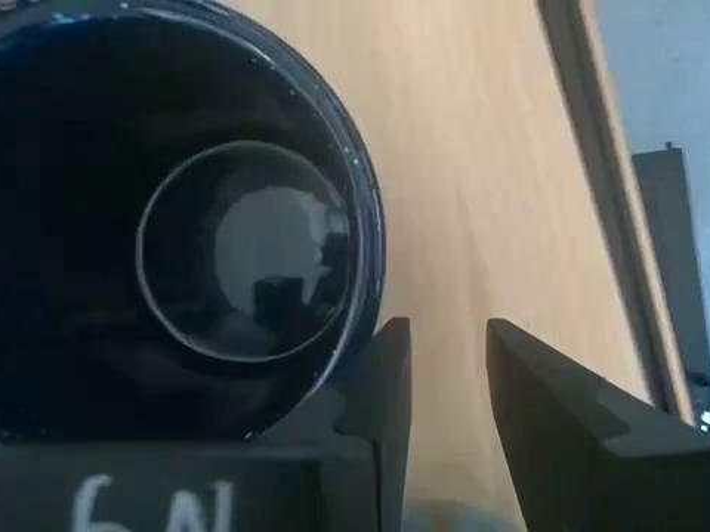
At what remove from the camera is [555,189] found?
18.3cm

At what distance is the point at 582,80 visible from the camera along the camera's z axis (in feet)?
1.031

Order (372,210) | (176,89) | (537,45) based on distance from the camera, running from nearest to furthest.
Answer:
(372,210) → (176,89) → (537,45)

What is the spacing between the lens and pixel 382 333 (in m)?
0.094

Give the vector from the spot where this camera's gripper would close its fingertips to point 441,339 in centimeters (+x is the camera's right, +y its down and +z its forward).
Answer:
(1.4, 1.0, 7.6)

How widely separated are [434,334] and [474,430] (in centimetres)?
4.1

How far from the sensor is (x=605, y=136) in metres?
0.310

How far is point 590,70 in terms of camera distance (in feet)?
1.018

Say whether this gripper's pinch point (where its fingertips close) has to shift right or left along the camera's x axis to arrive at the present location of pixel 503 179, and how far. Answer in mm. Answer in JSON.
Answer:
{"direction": "right", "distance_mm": 38}

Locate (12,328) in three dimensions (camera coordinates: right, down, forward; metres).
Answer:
(-0.092, 0.017, 0.137)

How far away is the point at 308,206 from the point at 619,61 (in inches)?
52.68

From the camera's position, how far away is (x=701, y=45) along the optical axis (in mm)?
1174

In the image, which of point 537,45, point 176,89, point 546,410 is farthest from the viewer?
point 537,45

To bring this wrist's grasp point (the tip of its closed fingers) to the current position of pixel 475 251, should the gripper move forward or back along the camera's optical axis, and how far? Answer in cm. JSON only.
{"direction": "forward", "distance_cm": 7.6}

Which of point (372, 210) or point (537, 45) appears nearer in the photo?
point (372, 210)

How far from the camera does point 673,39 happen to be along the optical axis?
1.180 m

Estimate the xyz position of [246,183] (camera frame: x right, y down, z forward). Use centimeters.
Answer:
(-4.1, -3.1, 18.5)

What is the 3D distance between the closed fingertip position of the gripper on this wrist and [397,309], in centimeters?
7.7

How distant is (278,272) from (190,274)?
33 mm

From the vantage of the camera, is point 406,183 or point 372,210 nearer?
point 372,210

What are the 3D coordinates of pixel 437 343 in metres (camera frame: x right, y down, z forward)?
(0.032, 0.030, 0.184)

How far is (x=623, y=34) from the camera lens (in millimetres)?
1191

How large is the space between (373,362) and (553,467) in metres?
0.032

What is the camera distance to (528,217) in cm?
18.3

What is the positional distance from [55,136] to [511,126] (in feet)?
0.500

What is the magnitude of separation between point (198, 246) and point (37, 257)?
0.052 metres

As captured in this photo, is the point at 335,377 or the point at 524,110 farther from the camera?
the point at 524,110
